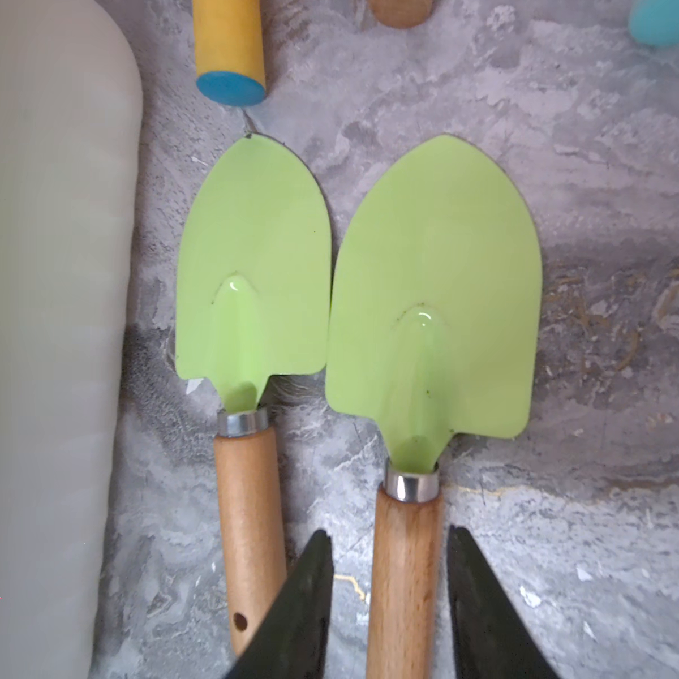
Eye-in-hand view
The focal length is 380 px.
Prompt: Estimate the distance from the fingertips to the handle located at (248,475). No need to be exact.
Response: Distance is 70 mm.

